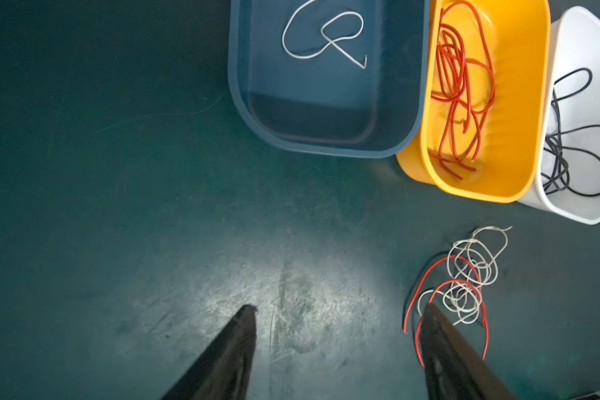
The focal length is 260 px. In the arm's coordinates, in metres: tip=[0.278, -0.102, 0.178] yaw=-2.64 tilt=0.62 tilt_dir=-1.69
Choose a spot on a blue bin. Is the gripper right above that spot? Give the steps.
Blue bin: at (316, 105)
Where the gripper would land: (270, 233)
Gap right in the image: about 0.044 m
Gap up in the image: about 0.117 m
Image right, in the arm's axes = (cos(yaw), sin(yaw)) = (cos(-2.64), sin(-2.64)) = (-0.877, -0.481)
Image up, in the arm's axes = (-sin(yaw), cos(yaw)) = (0.481, -0.877)
Move = gap right * image right + gap up * image up = 0.044 * (-0.877, -0.481) + 0.117 * (0.481, -0.877) = (0.018, -0.124) m
Goal = tip + move = (0.278, -0.102) + (0.018, -0.124) = (0.296, -0.226) m
Distance to move = sqrt(0.018^2 + (-0.124)^2) = 0.125 m
Lined up (within 0.02 m)? 0.125 >= 0.02, so no
